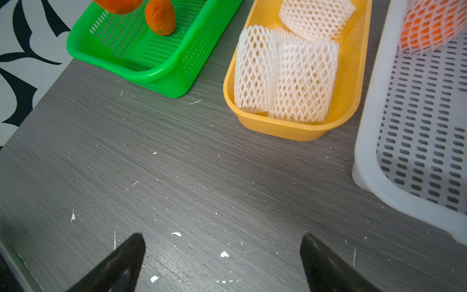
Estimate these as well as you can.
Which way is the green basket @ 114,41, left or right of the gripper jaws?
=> left
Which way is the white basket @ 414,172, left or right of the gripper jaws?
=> right
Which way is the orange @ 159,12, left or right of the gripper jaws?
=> left
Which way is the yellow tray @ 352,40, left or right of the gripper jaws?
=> right
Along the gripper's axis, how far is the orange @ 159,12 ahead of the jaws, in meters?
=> 0.35
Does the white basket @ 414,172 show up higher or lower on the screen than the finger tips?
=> higher
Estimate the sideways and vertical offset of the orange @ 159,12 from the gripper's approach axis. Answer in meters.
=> 0.14 to the left and 0.17 up
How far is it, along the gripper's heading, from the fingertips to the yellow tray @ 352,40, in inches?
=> 8
